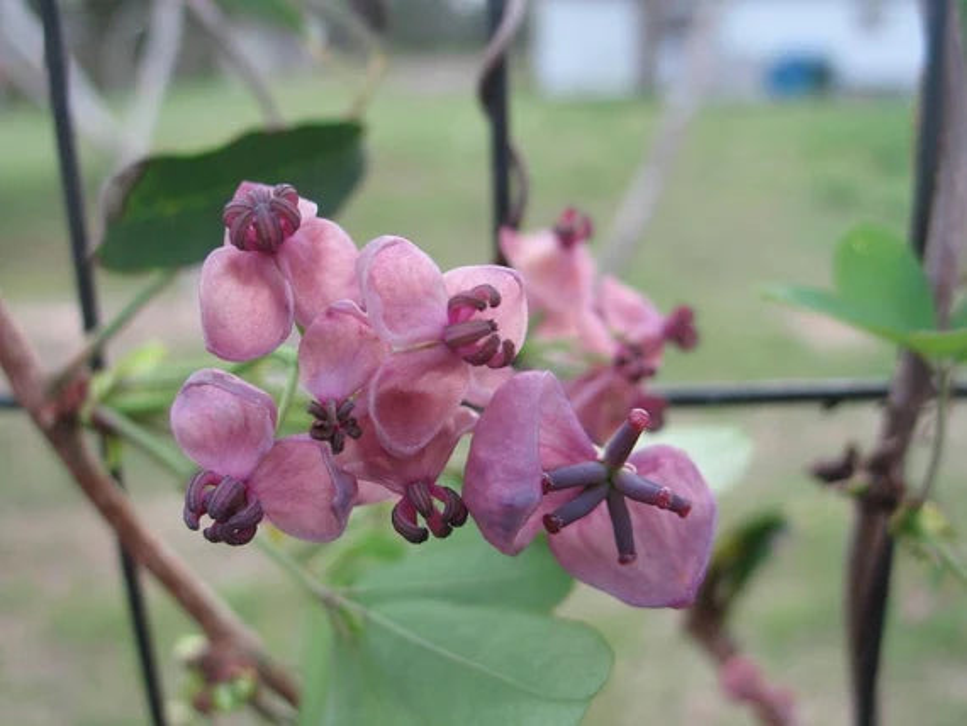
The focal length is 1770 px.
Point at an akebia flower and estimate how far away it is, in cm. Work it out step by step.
Position in the image: (589, 496)
Endpoints: (475, 426), (704, 569)
Apparent size = sqrt((704 - 475)^2 + (569 - 426)^2) = 270 px
Actual size: about 2.9 cm
Depth = focal length * actual size / apparent size = 1770 * 2.9 / 270 = 19.0 cm
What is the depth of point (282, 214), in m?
0.18
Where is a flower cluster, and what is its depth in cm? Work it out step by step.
Position in the image: (426, 401)
Endpoints: (202, 314), (711, 508)
Apparent size = sqrt((711 - 202)^2 + (508 - 314)^2) = 545 px
Actual size: about 5.6 cm
Depth = focal length * actual size / apparent size = 1770 * 5.6 / 545 = 18.2 cm
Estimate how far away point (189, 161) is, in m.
0.23
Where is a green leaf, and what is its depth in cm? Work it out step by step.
Position in the image: (209, 180)
Endpoints: (104, 234), (362, 133)
Apparent size = sqrt((362 - 104)^2 + (234 - 133)^2) = 277 px
Actual size: about 3.7 cm
Depth = focal length * actual size / apparent size = 1770 * 3.7 / 277 = 23.6 cm
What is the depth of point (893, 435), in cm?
25.5
